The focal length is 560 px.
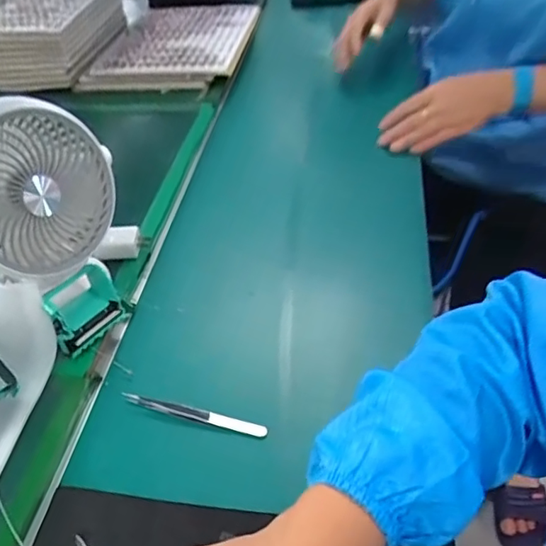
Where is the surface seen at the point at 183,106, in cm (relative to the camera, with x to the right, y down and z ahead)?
(-15.1, -25.5, 94.9)

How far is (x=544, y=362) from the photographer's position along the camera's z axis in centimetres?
32.8

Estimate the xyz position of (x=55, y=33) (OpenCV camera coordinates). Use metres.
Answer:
(-0.368, -0.384, 0.977)

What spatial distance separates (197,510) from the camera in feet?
1.238

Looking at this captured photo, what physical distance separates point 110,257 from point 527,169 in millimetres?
754

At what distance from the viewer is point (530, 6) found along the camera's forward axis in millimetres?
965

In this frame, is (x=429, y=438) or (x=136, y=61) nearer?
(x=429, y=438)

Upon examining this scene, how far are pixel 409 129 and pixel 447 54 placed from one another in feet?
1.287

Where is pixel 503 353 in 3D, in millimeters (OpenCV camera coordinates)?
(135, 52, 348)

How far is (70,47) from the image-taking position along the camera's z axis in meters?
0.991

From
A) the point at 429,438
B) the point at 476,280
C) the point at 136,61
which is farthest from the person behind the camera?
the point at 476,280

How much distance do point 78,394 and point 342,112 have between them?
1.066 m

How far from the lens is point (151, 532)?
1.185 ft

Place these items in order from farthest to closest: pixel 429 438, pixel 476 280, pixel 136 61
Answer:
pixel 476 280 > pixel 136 61 > pixel 429 438

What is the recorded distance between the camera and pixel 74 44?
99.6cm

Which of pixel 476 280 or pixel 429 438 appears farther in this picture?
pixel 476 280

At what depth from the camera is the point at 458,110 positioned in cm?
87.0

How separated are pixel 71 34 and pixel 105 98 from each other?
107 millimetres

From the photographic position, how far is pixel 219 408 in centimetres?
136.5

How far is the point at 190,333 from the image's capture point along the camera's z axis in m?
1.261

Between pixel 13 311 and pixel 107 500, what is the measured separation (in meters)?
0.208

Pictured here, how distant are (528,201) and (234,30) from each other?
2.090 ft
